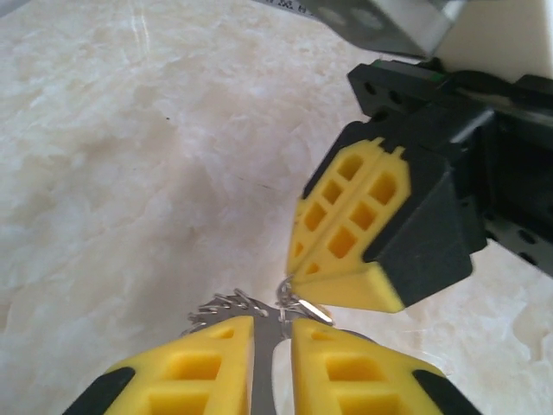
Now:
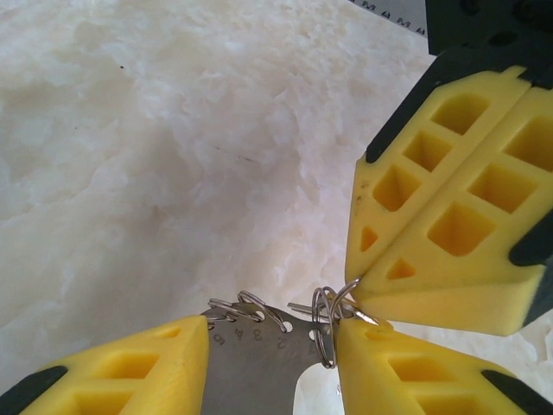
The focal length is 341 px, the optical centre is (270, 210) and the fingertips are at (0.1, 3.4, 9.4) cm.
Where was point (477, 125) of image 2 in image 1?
[356, 176]
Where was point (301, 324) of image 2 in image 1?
[274, 308]
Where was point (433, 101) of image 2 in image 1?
[338, 158]
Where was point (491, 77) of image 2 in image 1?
[366, 144]
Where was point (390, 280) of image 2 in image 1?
[307, 274]
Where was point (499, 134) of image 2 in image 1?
[366, 182]
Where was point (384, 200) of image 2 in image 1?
[309, 224]
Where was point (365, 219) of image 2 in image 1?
[298, 236]
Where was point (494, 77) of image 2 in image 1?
[368, 144]
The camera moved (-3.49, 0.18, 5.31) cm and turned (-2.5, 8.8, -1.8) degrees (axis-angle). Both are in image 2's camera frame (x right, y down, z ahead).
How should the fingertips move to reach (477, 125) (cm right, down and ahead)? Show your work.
Match in image 1: (356, 176)
Lens distortion: small
Without the rotation = (356, 176) rotated by (2.5, -8.8, 1.8) degrees = (303, 164)
Disparity in x = 303 - 477 = -174 px
Pixels from centre = 303 - 270 = 33 px
Depth = (focal length * move right - pixels from centre * move ahead) / disparity = (341 * (-3.49) - 33 * 5.31) / (-174) = (-1190.09 - 175.23) / (-174) = -1365.32 / (-174) = 7.8 cm
Right of the camera = (x - centre x) * depth / focal length = (477 - 270) * 7.8 / 341 = 4.7 cm
Down from the camera = (y - centre y) * depth / focal length = (125 - 210) * 7.8 / 341 = -1.9 cm
From the fingertips = (right, down, depth) - fingertips = (4.7, -1.9, 7.8) - (0.1, 3.4, 9.4) = (4.6, -5.3, -1.6) cm
Between the fingers? no
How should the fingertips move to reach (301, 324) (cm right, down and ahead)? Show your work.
Match in image 1: (274, 308)
Lens distortion: small
Without the rotation = (274, 308) rotated by (2.5, -8.8, 1.8) degrees = (219, 292)
Disparity in x = 219 - 301 = -82 px
Pixels from centre = 219 - 270 = -51 px
Depth = (focal length * move right - pixels from centre * move ahead) / disparity = (341 * (-3.49) - (-51) * 5.31) / (-82) = (-1190.09 - (-270.81)) / (-82) = -919.28 / (-82) = 11.2 cm
Right of the camera = (x - centre x) * depth / focal length = (301 - 270) * 11.2 / 341 = 1.0 cm
Down from the camera = (y - centre y) * depth / focal length = (324 - 210) * 11.2 / 341 = 3.7 cm
From the fingertips = (right, down, depth) - fingertips = (1.0, 3.7, 11.2) - (0.1, 3.4, 9.4) = (0.9, 0.3, 1.8) cm
Between the fingers? maybe
